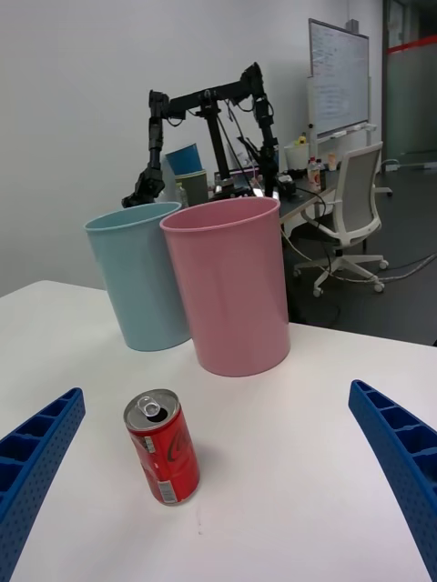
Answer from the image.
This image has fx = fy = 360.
Operator: Need depth of the point at (265, 43) from the camera. Roughly is fine.
Robot: around 287 centimetres
Operator: What's the z-distance of the can at pixel (164, 445) from the camera? Roughly is fine.
Robot: around 31 centimetres
Operator: What's the depth to the point at (296, 147)? Roughly is fine.
Robot: around 280 centimetres
Operator: How far does the camera sit from the point at (220, 20)? Roughly is fine.
Robot: around 241 centimetres
Operator: Work out whether the point at (188, 101) or the point at (397, 552) is the more distant one.
Robot: the point at (188, 101)
Operator: I'd like the distance from the camera to the point at (177, 419). Roughly is fine.
Robot: around 32 centimetres
Operator: How far apart are the can at pixel (164, 445) and the point at (188, 101) in real space, point to point? Roughly is fine.
Robot: around 95 centimetres
